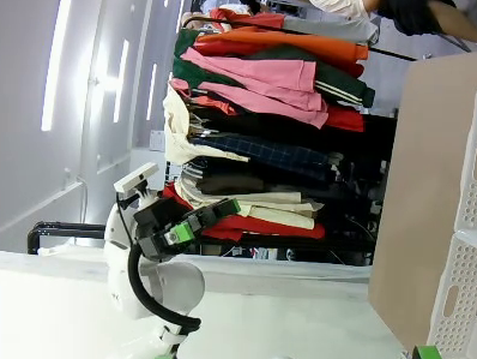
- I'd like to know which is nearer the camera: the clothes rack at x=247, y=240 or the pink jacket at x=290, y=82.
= pink jacket
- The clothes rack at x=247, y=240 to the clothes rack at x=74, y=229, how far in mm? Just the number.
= 908
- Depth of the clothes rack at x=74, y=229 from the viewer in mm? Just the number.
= 2056
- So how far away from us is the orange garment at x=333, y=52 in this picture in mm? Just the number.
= 1839
